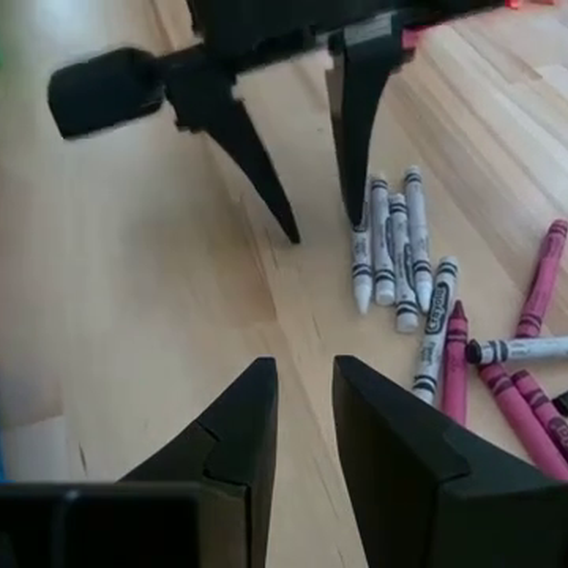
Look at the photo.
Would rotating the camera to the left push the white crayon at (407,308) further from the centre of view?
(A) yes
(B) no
A
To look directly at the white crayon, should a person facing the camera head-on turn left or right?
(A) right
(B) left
B
